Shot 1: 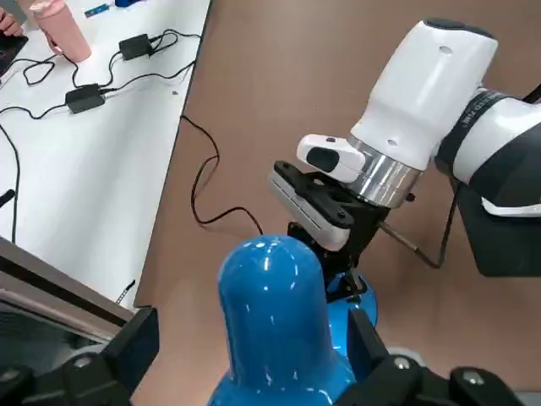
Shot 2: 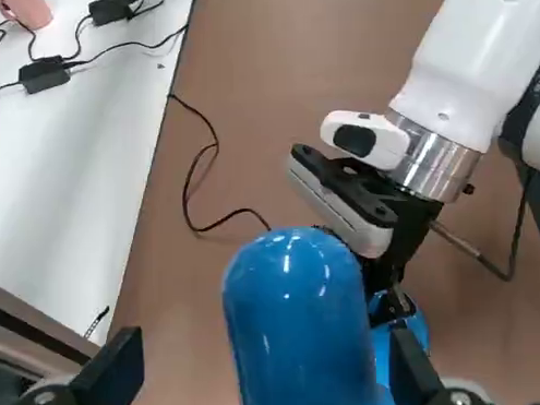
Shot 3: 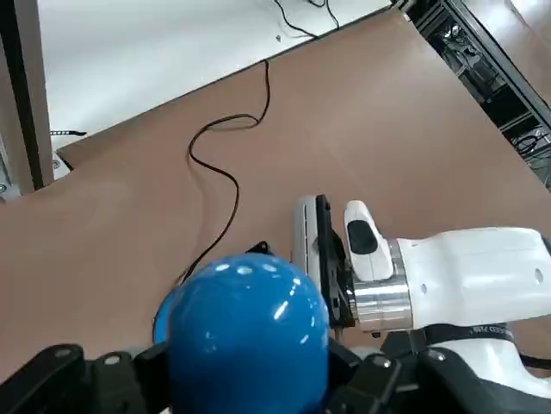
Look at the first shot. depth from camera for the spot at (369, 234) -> 35.3cm
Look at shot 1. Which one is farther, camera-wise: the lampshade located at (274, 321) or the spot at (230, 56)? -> the spot at (230, 56)
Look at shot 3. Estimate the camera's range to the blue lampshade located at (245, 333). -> 10.4cm
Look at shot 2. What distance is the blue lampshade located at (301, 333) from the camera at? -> 14.5cm
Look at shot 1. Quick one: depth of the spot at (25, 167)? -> 74.5cm
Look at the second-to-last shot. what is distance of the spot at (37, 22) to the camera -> 101.4cm
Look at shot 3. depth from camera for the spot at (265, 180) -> 56.1cm
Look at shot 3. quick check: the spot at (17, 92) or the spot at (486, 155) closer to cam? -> the spot at (17, 92)
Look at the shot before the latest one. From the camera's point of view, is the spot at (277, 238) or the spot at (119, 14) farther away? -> the spot at (119, 14)
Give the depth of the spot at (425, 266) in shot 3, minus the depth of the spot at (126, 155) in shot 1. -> -42.3cm
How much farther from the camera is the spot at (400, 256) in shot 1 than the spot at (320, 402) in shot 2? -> 35.0cm
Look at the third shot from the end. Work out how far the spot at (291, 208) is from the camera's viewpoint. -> 32.6cm
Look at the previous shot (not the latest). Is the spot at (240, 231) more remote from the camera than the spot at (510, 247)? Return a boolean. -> true
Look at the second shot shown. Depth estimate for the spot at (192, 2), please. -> 94.6cm
